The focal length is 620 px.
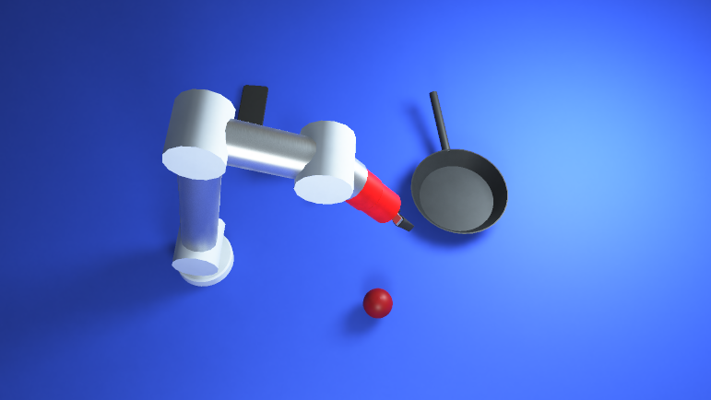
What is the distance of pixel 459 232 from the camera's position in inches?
58.22

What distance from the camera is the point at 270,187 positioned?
61.56 inches

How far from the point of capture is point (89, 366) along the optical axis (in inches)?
52.49

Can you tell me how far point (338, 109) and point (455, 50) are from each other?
401mm

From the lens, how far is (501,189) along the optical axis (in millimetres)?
1558

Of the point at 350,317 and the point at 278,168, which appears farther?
the point at 350,317

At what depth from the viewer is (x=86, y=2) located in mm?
1832

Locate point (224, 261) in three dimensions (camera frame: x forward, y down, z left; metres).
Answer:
(1.426, 0.140, 0.300)

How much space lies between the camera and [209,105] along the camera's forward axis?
0.97 metres

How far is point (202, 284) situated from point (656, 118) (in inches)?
50.50

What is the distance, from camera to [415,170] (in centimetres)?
155.5

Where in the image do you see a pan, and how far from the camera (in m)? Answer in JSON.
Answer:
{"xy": [457, 186], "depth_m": 1.587}

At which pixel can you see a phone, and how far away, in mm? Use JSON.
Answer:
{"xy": [253, 104], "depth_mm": 1673}

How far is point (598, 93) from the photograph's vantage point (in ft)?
5.77

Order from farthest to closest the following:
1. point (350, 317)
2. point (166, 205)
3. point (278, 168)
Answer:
point (166, 205)
point (350, 317)
point (278, 168)

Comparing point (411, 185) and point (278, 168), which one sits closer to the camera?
point (278, 168)

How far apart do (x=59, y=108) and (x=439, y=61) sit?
1050mm

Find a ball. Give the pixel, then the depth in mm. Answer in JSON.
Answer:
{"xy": [377, 303], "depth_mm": 1365}

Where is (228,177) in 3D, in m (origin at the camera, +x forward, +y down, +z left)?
(1.572, -0.057, 0.322)

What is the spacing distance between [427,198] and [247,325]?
0.54m
